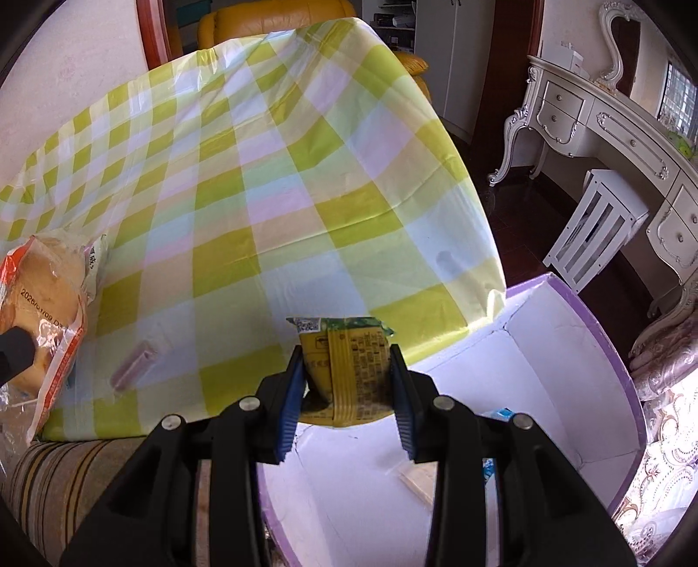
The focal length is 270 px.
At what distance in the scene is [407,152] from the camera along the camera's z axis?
0.197 meters

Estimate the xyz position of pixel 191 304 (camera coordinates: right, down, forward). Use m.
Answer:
(-0.113, 0.012, 0.172)

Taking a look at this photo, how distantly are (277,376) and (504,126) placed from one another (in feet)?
4.759

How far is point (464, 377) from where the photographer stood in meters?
0.270

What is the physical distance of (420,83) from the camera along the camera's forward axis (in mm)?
805

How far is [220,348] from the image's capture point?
15.3 cm

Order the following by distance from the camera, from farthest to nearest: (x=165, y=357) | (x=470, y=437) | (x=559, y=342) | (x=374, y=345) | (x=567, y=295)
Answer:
(x=559, y=342), (x=567, y=295), (x=165, y=357), (x=374, y=345), (x=470, y=437)

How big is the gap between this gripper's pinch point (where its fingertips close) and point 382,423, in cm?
15.8

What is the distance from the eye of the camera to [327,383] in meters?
0.099

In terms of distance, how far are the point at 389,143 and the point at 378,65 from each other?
90 mm

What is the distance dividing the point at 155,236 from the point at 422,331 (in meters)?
0.257

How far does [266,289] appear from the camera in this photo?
0.177 metres

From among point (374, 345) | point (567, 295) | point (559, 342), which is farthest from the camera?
point (559, 342)

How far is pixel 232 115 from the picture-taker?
324mm

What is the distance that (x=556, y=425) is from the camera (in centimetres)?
22.3

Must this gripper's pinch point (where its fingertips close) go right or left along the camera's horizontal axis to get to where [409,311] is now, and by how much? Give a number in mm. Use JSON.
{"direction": "right", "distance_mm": 38}

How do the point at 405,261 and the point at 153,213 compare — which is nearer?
the point at 405,261

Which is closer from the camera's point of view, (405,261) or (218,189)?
(405,261)

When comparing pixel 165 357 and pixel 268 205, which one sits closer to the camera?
pixel 165 357

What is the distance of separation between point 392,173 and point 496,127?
4.766 ft

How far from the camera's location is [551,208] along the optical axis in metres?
1.211

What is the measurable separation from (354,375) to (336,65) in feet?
1.021

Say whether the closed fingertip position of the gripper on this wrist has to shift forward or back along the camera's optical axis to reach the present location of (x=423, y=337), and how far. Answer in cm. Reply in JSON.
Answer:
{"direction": "forward", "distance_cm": 2.8}

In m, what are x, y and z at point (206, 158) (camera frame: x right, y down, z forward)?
(-0.187, -0.170, 0.289)

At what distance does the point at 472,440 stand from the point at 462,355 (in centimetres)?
24.9

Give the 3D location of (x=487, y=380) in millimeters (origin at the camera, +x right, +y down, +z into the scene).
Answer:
(160, 108, 267)

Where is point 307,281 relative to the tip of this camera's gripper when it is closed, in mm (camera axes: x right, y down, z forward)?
(-28, -41, 51)
